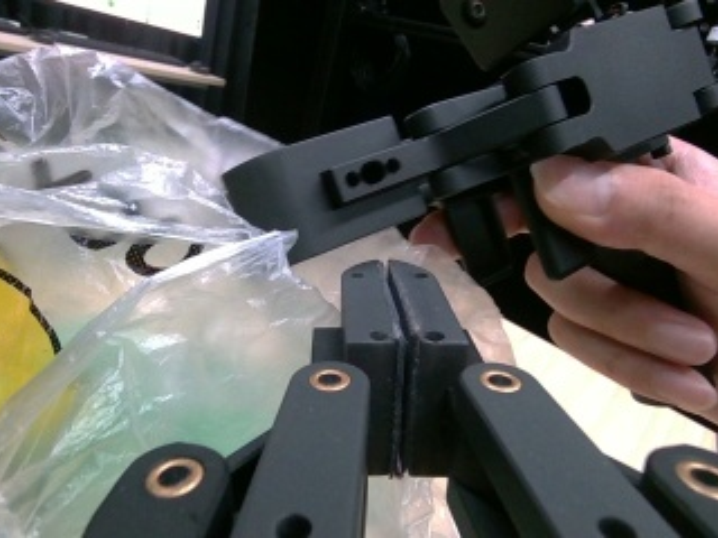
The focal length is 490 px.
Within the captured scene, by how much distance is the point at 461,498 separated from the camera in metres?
0.075

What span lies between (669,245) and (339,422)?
134mm

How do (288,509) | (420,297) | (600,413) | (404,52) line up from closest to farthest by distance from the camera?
(288,509) → (420,297) → (600,413) → (404,52)

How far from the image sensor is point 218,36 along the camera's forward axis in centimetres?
234.5

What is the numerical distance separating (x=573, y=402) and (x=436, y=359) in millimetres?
446

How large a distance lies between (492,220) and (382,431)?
107mm

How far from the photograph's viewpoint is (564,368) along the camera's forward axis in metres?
0.529

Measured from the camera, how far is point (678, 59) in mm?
137

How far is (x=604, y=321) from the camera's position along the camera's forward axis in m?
0.183

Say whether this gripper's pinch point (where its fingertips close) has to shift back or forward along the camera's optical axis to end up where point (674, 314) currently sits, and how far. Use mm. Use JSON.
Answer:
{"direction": "forward", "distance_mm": 61}

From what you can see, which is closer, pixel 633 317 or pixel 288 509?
pixel 288 509

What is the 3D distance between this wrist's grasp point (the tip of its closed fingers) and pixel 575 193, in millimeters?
73

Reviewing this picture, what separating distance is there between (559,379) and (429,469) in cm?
46.4

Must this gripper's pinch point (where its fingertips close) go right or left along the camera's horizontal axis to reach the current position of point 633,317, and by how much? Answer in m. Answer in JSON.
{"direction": "right", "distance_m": 0.093}

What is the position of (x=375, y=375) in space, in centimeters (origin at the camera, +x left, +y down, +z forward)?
(-0.3, 1.8, 8.3)

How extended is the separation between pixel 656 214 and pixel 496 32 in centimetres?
8.1

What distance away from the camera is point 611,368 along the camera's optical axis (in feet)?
0.632

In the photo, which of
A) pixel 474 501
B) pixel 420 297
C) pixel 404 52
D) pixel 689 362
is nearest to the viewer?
pixel 474 501

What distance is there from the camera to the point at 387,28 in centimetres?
153.3

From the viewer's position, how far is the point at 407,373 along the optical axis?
0.278 feet

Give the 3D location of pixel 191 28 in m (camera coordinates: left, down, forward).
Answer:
(0.725, -1.046, 2.075)

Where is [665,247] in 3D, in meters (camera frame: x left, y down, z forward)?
(-0.094, -0.007, 0.152)

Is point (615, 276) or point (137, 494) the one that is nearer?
point (137, 494)

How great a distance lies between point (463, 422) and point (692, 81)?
0.126m

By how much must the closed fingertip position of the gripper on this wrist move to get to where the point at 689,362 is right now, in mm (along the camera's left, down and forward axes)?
(-112, 26, 62)

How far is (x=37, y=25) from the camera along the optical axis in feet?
5.681
